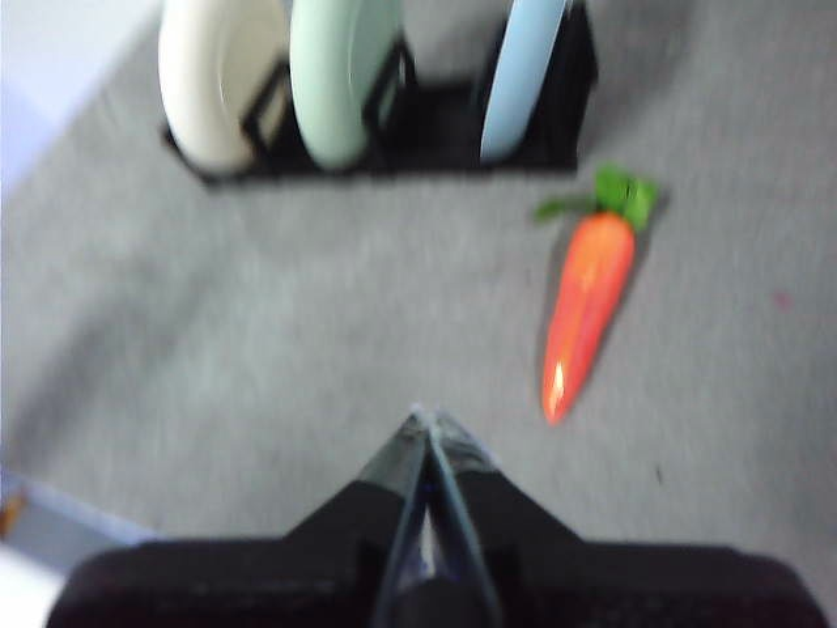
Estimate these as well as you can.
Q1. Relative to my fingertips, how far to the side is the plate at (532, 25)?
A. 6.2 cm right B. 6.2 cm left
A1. A

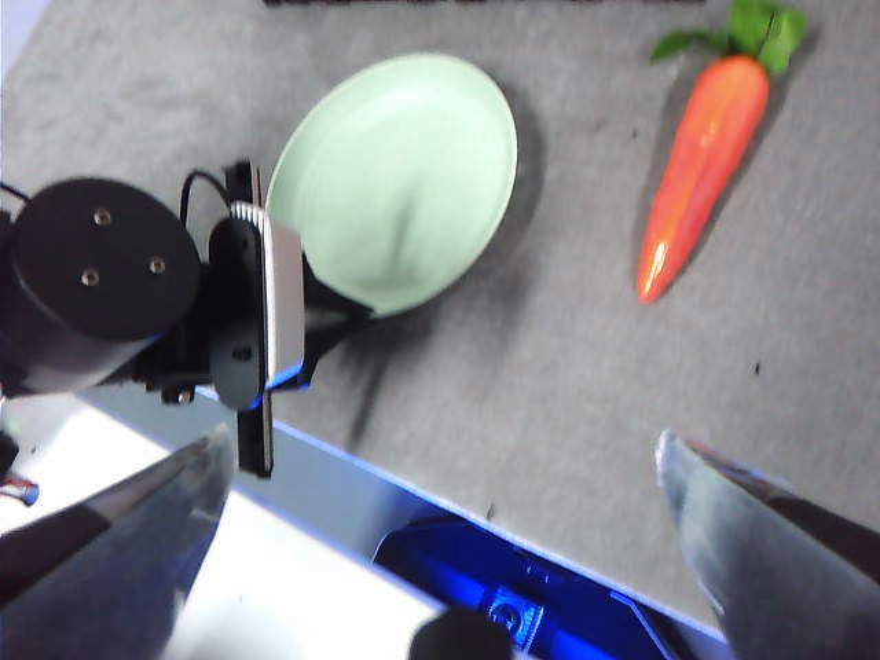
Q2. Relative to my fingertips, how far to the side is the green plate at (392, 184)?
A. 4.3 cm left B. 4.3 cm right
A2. A

